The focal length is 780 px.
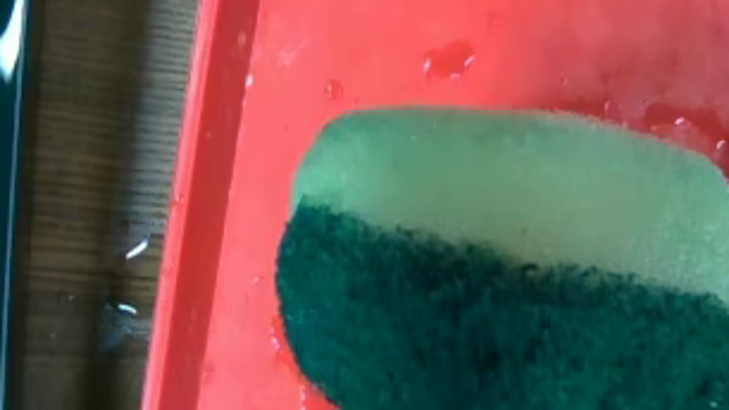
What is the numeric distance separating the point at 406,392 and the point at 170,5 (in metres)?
0.161

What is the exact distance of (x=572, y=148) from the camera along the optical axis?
7.4cm

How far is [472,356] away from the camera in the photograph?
6.8cm

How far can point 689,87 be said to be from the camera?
22.4 cm

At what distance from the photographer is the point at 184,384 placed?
221 millimetres

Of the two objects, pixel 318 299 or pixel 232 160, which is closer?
pixel 318 299

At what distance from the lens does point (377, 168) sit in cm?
7.2

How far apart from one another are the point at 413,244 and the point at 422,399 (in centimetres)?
1.5

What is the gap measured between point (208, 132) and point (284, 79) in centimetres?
2.5

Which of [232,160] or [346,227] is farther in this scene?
[232,160]

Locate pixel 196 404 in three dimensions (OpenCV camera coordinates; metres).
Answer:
(-0.046, 0.056, 0.228)

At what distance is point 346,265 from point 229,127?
146 millimetres

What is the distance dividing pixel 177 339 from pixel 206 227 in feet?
0.100

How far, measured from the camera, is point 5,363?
217 millimetres

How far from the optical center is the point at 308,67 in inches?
8.29

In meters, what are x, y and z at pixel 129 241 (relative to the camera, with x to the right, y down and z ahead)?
(-0.062, 0.010, 0.218)

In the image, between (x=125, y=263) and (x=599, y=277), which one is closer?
(x=599, y=277)

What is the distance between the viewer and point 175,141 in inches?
8.40

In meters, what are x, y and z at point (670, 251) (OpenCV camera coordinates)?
(0.028, 0.004, 0.068)

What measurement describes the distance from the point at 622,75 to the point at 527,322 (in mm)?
174

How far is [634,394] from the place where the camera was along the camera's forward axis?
0.069 m
